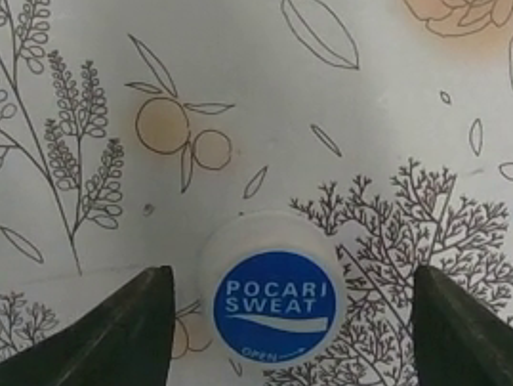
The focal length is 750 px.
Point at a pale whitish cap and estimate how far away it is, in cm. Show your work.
Location: (273, 295)
Endpoints: (255, 212), (290, 363)
Apparent size = √((290 − 255)² + (363 − 212)²) = 155 px
Physical size ≈ 3.1 cm
Depth = focal length × physical size / apparent size = 750 × 3.1 / 155 = 15.0 cm
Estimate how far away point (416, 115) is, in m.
0.155
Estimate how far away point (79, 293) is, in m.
0.159
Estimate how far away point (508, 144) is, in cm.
15.9
